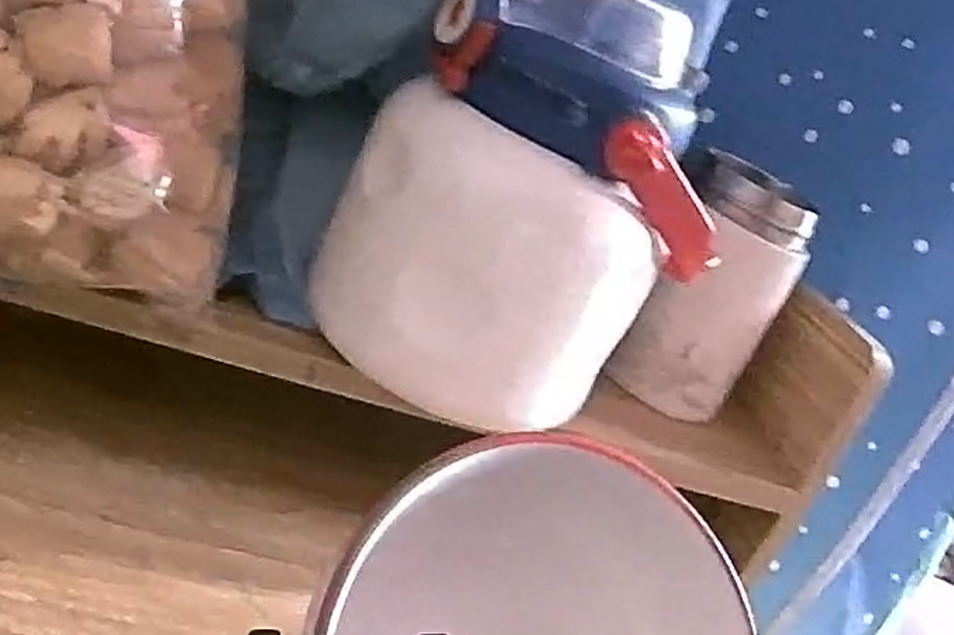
- I'm about to grab the white jar at [484, 273]. How wide is it?
(A) 11 cm
(B) 18 cm
- A
- Estimate the camera's range to the white jar at [484, 273].
(A) 33 cm
(B) 138 cm
(C) 68 cm
- A
